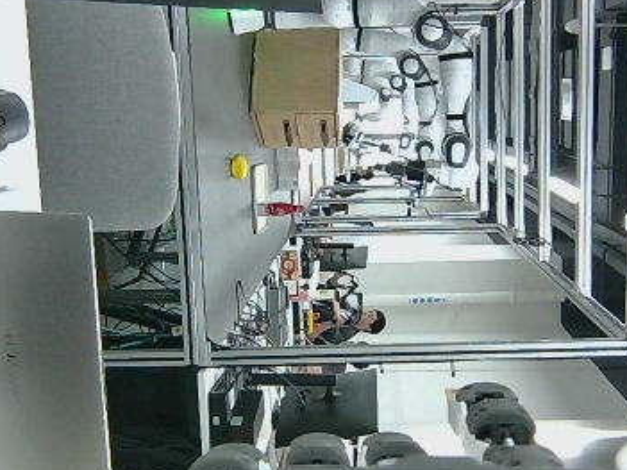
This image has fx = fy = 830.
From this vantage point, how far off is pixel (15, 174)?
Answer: I'd say 1.04 metres.
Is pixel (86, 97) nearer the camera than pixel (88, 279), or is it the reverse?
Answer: Pixel (88, 279) is closest.
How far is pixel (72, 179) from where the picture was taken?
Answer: Maybe 1.23 metres.
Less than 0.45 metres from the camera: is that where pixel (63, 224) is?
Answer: no
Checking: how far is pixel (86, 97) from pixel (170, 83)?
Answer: About 0.12 metres, straight-line.
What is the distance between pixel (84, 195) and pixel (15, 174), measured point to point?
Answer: I'd say 0.20 metres.
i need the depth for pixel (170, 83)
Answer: Pixel (170, 83) sits about 1.20 metres away.
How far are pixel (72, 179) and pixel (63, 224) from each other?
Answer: Roughly 0.41 metres in a straight line.
